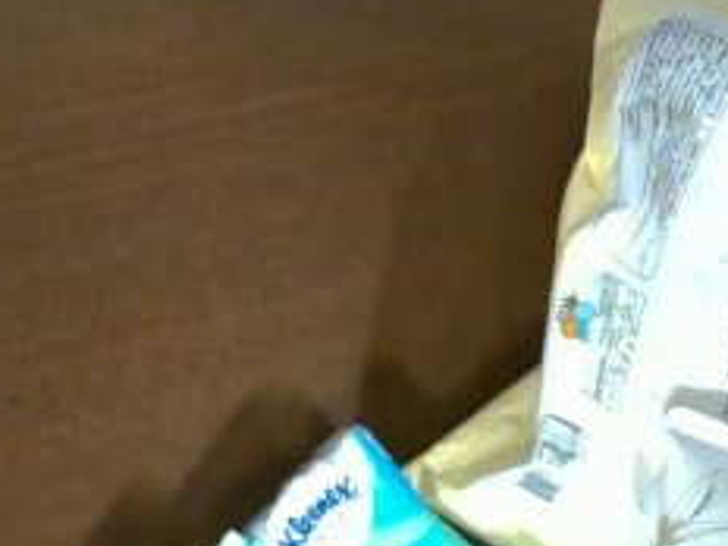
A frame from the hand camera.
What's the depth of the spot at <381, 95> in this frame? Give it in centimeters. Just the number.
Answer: 38.0
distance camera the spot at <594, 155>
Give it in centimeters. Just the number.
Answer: 33.5
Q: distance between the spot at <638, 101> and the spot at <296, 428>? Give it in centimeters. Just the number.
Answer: 15.7
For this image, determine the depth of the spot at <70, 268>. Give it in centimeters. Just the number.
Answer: 34.8
